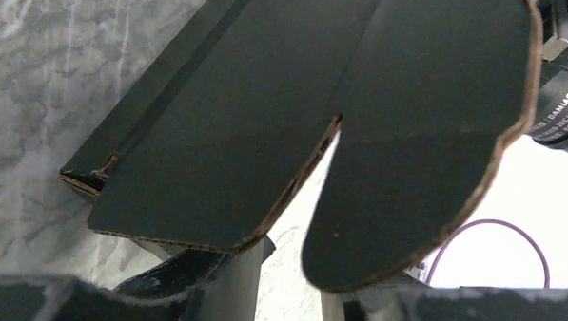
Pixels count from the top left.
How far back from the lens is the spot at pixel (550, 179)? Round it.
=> I'd estimate 59 cm.
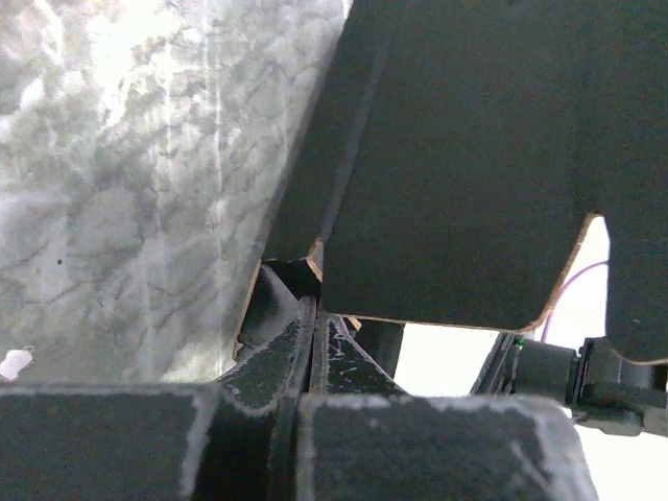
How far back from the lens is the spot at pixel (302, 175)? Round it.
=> I'd estimate 18 cm.
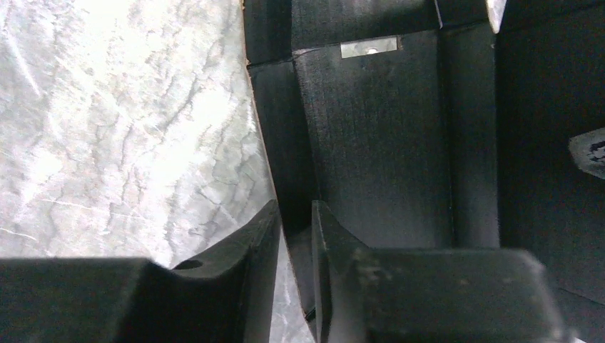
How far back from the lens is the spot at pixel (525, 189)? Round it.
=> I'd estimate 14 cm.
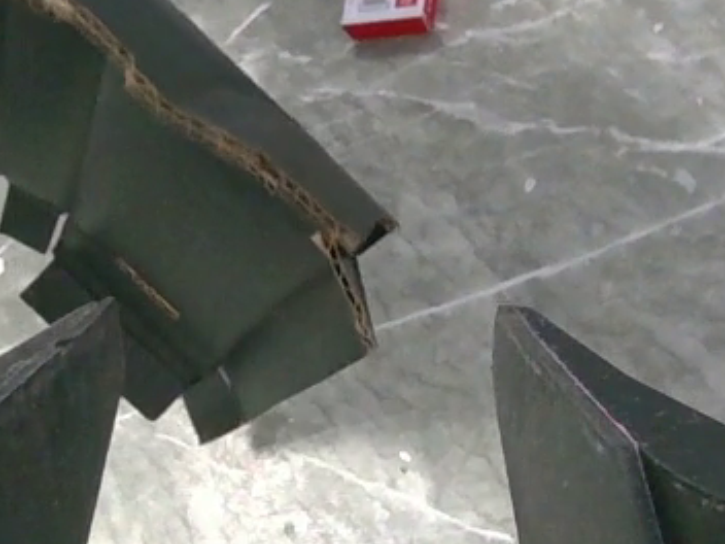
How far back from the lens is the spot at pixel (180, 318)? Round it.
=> I'd estimate 27 cm.
